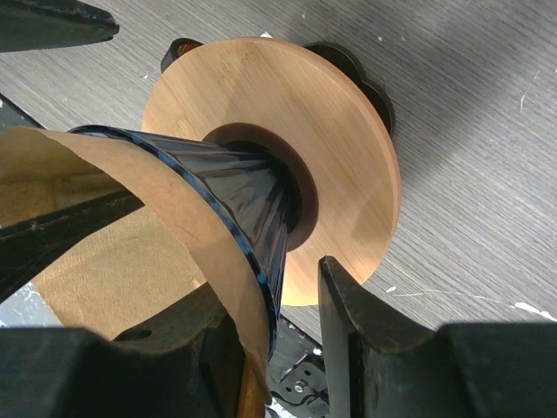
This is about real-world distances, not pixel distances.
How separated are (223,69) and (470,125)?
0.440ft

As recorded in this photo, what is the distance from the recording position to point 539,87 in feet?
0.591

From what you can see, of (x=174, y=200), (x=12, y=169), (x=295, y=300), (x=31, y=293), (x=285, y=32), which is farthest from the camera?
(x=31, y=293)

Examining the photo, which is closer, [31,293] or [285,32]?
[285,32]

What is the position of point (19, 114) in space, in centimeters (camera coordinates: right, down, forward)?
(-24.7, -9.1, 38.0)

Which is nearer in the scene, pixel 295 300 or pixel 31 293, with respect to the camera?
pixel 295 300

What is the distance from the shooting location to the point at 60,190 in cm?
13.0

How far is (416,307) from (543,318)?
7.6cm

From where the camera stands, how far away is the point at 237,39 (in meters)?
0.137

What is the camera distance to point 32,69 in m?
0.341

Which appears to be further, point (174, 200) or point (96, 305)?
point (96, 305)

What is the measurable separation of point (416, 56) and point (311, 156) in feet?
0.327

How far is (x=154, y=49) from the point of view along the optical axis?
0.273m

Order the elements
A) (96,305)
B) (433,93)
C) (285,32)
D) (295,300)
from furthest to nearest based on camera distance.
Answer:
(285,32)
(433,93)
(295,300)
(96,305)

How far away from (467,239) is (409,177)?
5.2 centimetres

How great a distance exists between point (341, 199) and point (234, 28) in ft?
0.487

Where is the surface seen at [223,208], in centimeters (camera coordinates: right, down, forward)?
(-1.3, 0.0, 9.5)

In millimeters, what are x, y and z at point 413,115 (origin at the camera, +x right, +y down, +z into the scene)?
(74, -52, 213)

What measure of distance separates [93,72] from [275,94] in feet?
0.760

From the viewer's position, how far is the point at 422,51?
0.196m

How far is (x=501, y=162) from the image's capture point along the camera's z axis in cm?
20.3

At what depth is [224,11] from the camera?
0.236 m

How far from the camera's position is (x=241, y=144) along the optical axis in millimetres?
149
